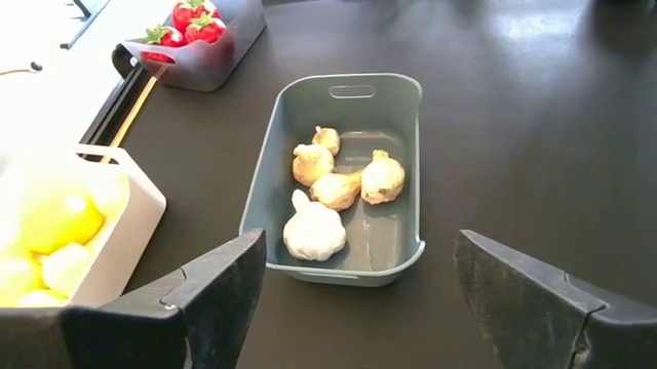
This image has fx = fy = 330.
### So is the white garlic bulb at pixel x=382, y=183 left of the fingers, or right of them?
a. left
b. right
b

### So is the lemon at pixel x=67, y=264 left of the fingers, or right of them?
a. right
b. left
b

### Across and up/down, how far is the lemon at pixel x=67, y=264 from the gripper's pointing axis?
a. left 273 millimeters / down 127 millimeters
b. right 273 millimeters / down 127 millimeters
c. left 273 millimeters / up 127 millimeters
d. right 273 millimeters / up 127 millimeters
a

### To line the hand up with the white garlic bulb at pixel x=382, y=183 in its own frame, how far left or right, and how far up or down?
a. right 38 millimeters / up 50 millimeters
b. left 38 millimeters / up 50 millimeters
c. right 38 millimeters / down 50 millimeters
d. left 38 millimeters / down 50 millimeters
c

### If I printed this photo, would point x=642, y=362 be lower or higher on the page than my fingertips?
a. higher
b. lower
b

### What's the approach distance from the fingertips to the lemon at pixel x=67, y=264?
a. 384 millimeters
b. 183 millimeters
b

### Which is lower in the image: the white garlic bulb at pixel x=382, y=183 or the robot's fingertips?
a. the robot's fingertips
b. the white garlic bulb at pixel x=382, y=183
a

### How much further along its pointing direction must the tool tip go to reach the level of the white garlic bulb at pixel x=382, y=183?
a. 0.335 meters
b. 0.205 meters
b

